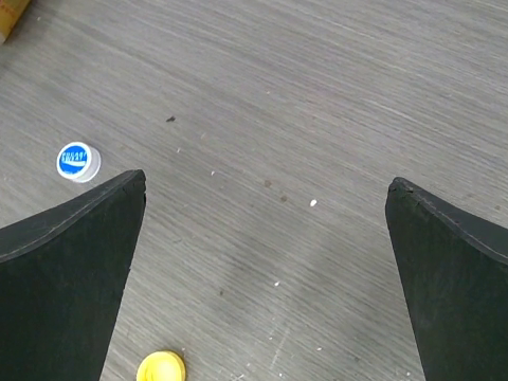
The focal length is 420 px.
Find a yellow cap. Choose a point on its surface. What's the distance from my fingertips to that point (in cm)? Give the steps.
Where the fingertips would meet: at (262, 185), depth ≈ 14.9 cm
Yellow cap: at (161, 370), depth ≈ 27.3 cm
Forward = object depth - fingertip depth = 27.3 - 14.9 = 12.4 cm
Right of the fingertips ≈ -7.0 cm
Down from the fingertips ≈ 13.9 cm
Distance = sqrt(forward^2 + right^2 + down^2) = sqrt(12.4^2 + (-7.0)^2 + 13.9^2) = 19.9 cm
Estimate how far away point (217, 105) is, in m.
0.34
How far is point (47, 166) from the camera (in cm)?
34.1
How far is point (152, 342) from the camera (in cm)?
28.6
